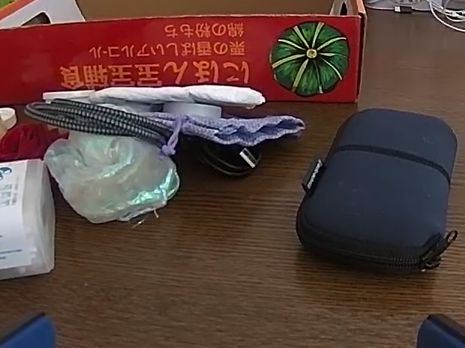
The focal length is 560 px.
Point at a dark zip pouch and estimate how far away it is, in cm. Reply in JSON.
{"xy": [376, 201], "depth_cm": 26.0}
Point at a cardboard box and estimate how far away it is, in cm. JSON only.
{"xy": [280, 32], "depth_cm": 39.6}
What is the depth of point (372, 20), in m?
0.631
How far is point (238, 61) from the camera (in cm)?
41.2
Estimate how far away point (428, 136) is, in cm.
31.3
